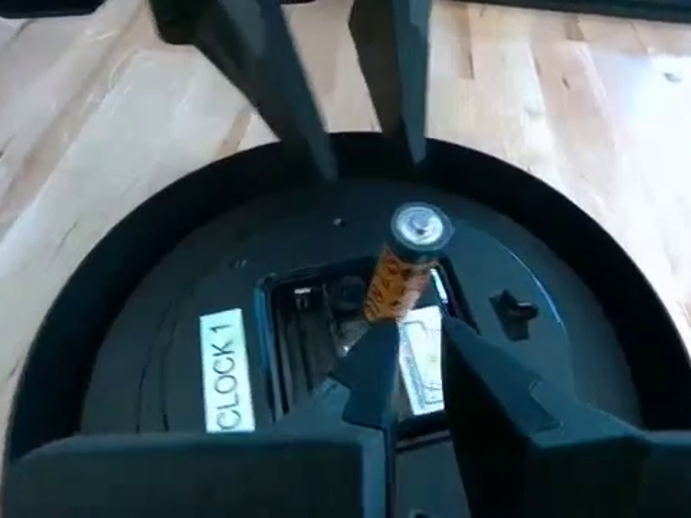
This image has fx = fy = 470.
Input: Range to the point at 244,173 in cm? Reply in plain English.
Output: In camera coordinates, the point at 244,173 has a depth of 19.1 cm.
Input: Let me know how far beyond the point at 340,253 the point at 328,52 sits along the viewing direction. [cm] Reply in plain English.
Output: Along the viewing axis, the point at 328,52 lies beyond the point at 340,253 by 14.8 cm.
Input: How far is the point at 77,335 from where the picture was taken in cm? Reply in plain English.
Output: The depth of the point at 77,335 is 15.2 cm.
